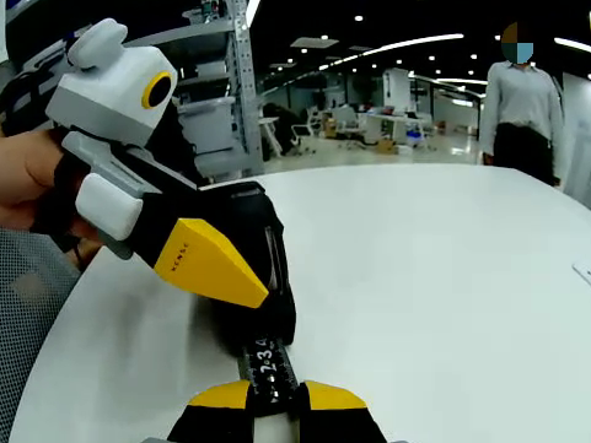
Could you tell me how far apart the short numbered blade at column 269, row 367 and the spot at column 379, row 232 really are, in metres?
0.202 m.
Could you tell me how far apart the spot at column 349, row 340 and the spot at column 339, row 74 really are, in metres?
6.144 m.
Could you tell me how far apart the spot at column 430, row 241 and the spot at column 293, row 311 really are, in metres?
0.180 m.
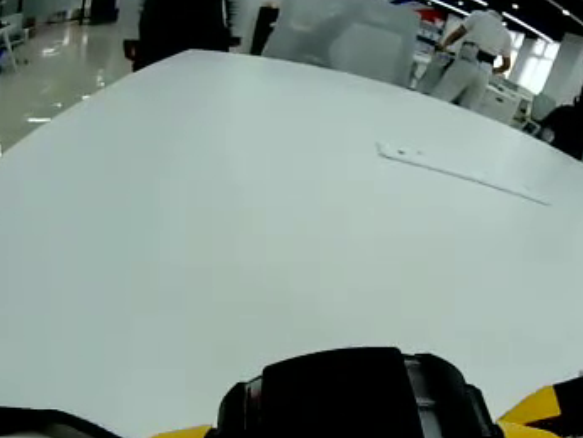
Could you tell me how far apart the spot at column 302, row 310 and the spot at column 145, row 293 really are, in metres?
0.098 m.
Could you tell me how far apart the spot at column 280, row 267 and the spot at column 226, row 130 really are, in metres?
0.254 m.
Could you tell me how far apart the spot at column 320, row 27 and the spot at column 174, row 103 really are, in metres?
0.713 m.
